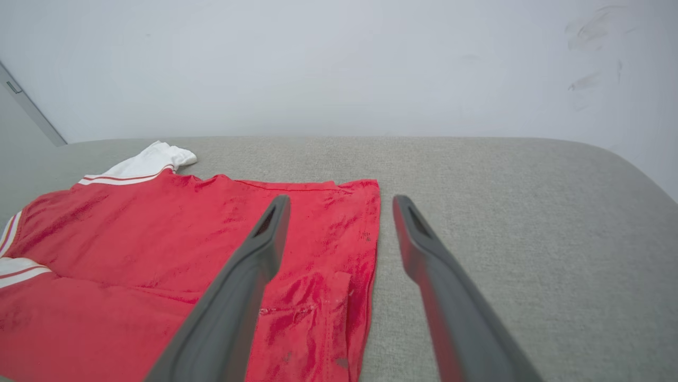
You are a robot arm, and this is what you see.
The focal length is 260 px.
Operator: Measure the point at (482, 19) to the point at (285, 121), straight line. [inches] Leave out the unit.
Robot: 17.0
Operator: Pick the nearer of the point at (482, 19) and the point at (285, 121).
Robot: point at (482, 19)
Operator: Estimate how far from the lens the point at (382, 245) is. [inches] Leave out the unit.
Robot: 9.1
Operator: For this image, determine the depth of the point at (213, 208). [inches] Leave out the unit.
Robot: 11.3
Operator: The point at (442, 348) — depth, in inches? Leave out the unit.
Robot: 2.5
